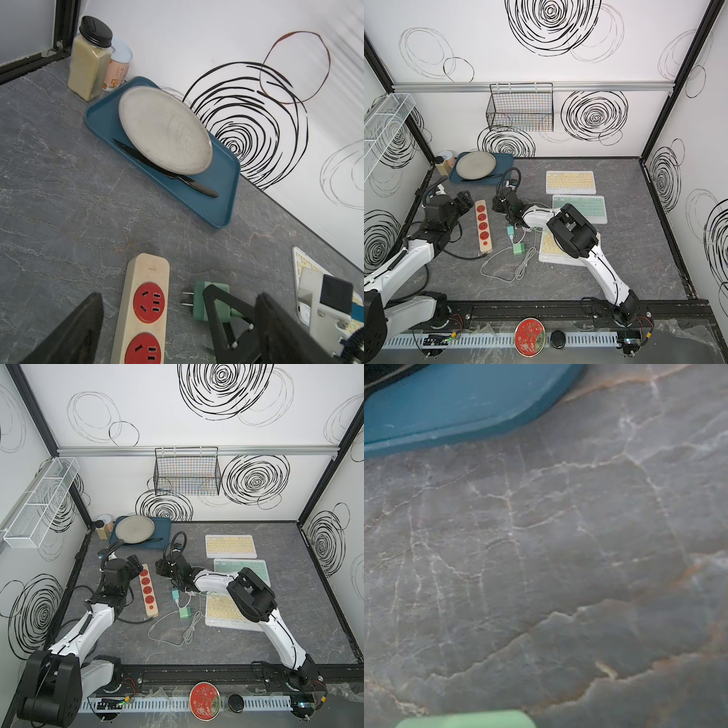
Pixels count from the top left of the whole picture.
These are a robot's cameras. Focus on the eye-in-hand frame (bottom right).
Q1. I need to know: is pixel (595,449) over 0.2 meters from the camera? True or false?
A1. False

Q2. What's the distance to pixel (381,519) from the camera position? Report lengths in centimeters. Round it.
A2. 17 centimeters

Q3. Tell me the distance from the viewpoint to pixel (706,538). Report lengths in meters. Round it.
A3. 0.12 meters

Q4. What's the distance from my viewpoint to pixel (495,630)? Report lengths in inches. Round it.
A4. 5 inches

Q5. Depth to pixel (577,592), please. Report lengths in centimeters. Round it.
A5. 13 centimeters

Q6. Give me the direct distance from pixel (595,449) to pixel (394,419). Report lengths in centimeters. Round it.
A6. 11 centimeters

